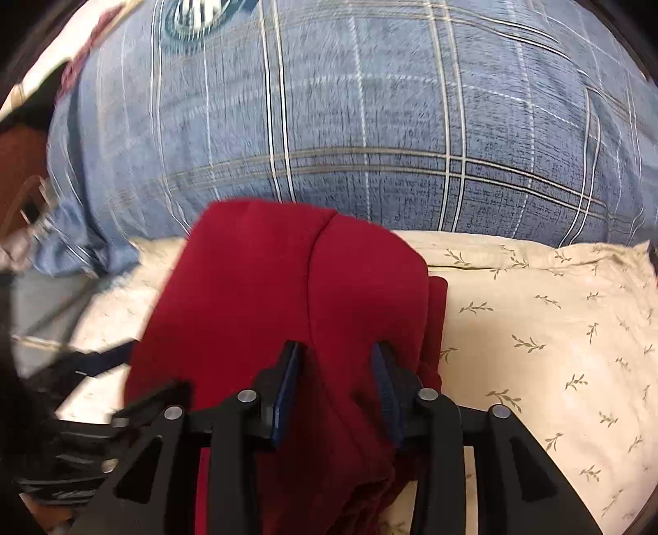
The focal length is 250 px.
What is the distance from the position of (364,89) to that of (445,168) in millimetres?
95

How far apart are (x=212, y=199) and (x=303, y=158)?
0.12m

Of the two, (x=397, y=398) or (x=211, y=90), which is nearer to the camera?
(x=397, y=398)

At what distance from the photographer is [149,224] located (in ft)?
0.91

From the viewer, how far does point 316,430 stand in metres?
0.10

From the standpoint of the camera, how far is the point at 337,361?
0.390 ft

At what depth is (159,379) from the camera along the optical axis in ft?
0.40

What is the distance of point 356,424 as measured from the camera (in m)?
0.10

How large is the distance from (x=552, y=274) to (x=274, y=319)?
0.783 ft

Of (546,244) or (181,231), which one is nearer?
(546,244)

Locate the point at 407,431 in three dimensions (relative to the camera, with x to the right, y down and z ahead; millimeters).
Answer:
(22, 46, 65)

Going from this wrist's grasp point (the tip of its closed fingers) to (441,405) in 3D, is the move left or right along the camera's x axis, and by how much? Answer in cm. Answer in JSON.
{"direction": "right", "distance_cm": 3.3}

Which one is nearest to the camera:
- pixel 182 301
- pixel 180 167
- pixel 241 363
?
pixel 241 363

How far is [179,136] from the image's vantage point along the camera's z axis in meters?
0.21

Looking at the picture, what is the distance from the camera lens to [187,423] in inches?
2.51

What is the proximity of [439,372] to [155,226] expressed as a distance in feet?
1.21

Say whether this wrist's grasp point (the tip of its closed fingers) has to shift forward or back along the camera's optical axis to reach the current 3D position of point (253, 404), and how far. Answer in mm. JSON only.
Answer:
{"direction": "back", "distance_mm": 58}

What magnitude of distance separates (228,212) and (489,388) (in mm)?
242

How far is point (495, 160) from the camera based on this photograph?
0.16 metres

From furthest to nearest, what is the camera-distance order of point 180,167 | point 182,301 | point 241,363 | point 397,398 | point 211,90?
point 180,167 > point 211,90 > point 182,301 > point 241,363 > point 397,398

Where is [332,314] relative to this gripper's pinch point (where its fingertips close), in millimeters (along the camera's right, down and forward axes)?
(-2, -18, 7)

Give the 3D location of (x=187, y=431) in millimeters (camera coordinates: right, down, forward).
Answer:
(-47, 48, 60)

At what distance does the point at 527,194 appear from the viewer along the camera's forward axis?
0.551 ft

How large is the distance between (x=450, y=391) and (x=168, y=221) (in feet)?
1.16

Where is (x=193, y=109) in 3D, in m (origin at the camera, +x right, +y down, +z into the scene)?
(-0.151, -0.183, 0.191)

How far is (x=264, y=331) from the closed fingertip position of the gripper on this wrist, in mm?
42

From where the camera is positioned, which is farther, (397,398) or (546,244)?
(546,244)
